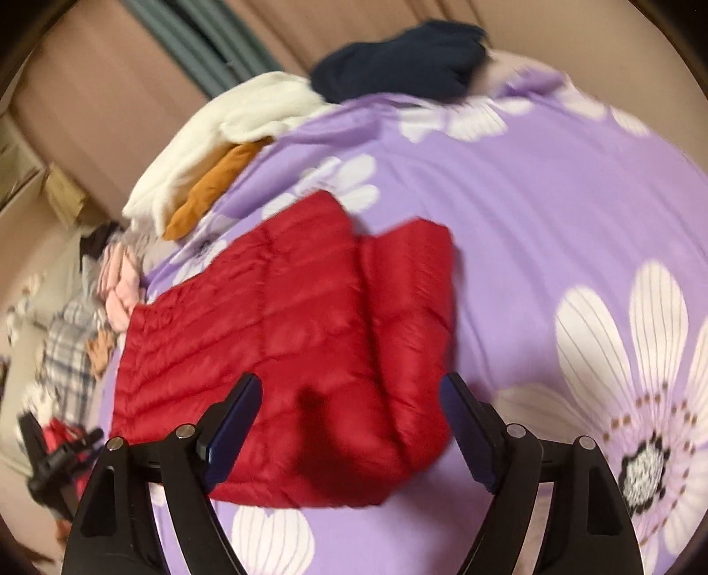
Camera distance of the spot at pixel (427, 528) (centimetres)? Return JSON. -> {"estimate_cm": 10.0}
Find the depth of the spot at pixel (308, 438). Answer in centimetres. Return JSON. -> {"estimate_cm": 12.0}
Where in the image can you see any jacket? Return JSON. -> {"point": [288, 354]}
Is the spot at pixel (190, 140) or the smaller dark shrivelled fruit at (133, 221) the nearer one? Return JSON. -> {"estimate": null}
